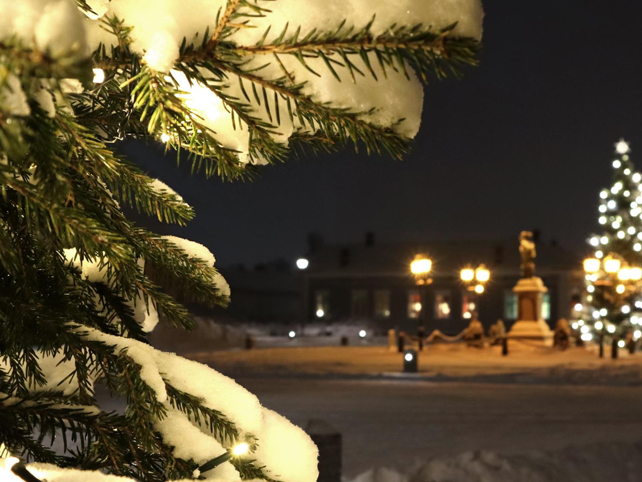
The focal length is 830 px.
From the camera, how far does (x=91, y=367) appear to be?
1.44 meters

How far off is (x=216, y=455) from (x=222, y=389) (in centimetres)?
11

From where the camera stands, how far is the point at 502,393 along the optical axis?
17285 millimetres

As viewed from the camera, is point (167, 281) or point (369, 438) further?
point (369, 438)

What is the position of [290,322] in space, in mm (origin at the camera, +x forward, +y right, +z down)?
(67898, -2461, 6691)

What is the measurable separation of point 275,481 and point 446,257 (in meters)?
62.4

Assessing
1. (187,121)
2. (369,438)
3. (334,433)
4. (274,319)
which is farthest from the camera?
(274,319)

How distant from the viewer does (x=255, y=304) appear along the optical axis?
74.5m

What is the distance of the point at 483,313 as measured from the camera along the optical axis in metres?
59.7

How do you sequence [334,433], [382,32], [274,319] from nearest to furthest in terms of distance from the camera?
1. [382,32]
2. [334,433]
3. [274,319]

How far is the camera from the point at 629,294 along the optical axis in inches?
1558

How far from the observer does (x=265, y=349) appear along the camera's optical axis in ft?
114

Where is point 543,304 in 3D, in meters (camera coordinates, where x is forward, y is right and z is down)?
(58.02, 15.78, 4.50)

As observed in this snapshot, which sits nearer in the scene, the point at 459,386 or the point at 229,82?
the point at 229,82

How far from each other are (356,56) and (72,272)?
0.68 meters

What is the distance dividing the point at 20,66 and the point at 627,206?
1632 inches

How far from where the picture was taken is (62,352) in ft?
4.87

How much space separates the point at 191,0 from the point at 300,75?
182 mm

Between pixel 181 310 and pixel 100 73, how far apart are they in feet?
1.62

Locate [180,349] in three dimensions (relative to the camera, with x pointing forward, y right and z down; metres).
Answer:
(34.63, -5.83, 4.51)

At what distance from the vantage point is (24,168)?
1.08m

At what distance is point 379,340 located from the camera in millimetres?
48246

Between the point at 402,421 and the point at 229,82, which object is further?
the point at 402,421
